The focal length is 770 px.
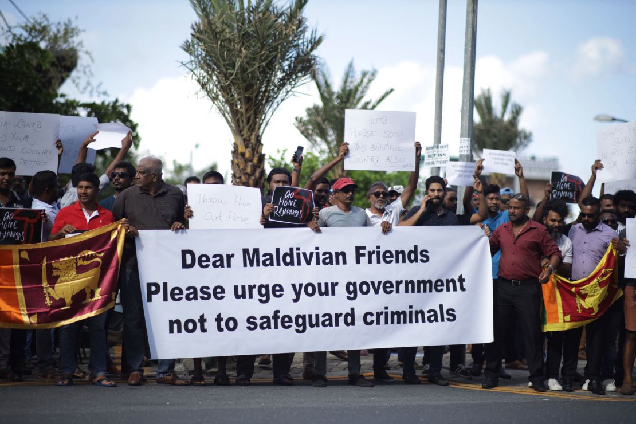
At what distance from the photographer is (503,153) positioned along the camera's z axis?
1018 centimetres

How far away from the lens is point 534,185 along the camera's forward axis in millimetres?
74812

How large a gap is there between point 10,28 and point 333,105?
10765 mm

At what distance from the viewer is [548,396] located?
298 inches

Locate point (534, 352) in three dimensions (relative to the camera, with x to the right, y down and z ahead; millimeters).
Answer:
(2287, 1483, 8070)

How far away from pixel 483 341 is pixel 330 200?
8.56 feet

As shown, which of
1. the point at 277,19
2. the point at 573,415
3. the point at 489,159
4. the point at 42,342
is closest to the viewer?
the point at 573,415

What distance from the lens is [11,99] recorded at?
19.3 meters

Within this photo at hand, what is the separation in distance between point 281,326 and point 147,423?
225 centimetres

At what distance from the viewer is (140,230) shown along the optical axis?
7.61 m

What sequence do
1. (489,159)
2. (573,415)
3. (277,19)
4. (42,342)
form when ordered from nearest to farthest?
(573,415)
(42,342)
(489,159)
(277,19)

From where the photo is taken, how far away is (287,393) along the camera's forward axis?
722 cm

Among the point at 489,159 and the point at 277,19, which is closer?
the point at 489,159

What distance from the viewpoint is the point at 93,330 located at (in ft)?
24.4

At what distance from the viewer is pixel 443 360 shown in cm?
1044

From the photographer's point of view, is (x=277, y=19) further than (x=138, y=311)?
Yes

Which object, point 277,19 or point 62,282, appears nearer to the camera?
point 62,282

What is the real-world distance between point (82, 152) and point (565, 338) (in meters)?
5.97

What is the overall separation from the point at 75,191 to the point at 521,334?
5.91 meters

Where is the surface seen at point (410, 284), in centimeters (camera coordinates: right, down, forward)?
(98, 77, 812)

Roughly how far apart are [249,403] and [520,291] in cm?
318

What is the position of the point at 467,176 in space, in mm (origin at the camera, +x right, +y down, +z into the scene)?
(2071, -487, 10578)

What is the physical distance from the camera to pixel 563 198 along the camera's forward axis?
396 inches
